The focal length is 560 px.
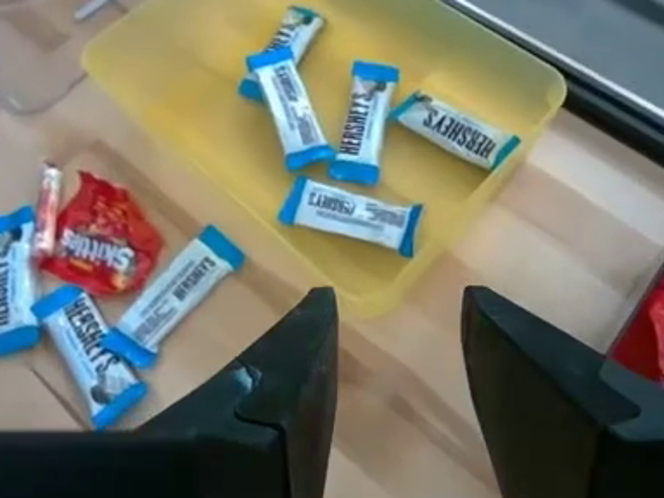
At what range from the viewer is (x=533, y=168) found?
370 millimetres

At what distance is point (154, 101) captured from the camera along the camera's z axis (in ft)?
1.368

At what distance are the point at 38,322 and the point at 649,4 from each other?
176.0cm

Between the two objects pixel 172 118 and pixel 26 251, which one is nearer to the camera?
pixel 26 251

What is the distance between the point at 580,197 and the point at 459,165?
0.081m

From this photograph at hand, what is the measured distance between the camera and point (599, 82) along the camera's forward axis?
367 mm

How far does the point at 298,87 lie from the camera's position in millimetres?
387

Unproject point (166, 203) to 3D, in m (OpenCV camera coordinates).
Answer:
(-0.110, -0.031, 0.383)

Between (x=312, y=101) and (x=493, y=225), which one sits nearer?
(x=493, y=225)

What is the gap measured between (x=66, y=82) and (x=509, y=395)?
442 mm

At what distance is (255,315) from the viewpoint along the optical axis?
347mm

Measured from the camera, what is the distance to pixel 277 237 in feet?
1.197

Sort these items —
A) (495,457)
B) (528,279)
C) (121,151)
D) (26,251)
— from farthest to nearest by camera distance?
(121,151) > (26,251) > (528,279) > (495,457)

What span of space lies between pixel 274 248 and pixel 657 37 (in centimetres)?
156.5

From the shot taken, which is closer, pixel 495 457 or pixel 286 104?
pixel 495 457

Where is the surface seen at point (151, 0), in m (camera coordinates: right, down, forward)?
(-0.120, -0.165, 0.372)

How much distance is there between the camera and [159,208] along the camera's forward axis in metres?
0.381

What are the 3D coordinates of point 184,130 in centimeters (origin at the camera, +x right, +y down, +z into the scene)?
(-10.5, -8.5, 40.4)

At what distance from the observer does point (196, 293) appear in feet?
1.135

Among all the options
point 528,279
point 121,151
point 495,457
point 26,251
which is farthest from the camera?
point 121,151

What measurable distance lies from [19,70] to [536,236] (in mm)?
404

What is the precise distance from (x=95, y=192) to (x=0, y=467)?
0.374m

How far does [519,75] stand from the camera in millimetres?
342
